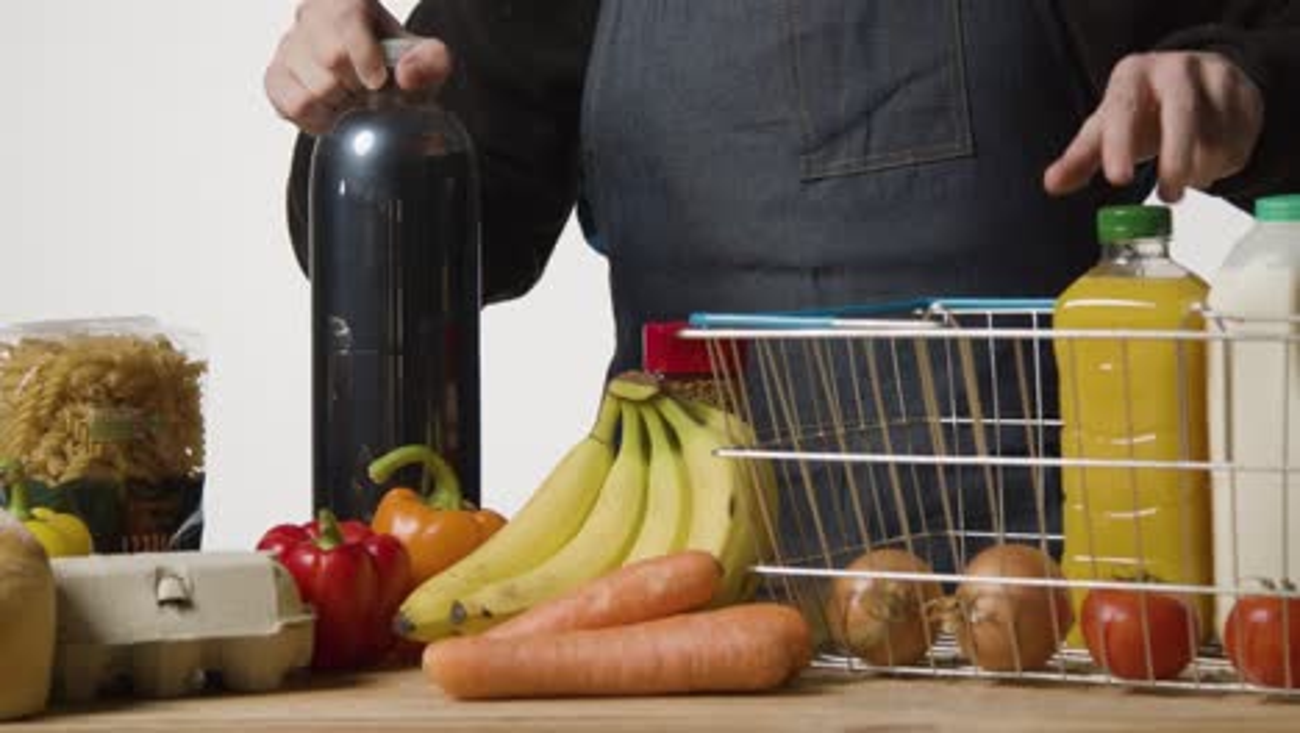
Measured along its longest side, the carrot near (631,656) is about 0.21 metres.
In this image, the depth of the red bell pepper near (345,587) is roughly 2.22 metres.
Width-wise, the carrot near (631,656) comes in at 0.04 metres.
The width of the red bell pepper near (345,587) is 0.09 metres.
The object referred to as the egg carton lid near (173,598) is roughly 0.13 metres long.
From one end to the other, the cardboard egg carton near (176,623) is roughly 0.14 metres.
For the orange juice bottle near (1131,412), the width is 0.08 metres.
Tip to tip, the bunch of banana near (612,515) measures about 0.24 metres.
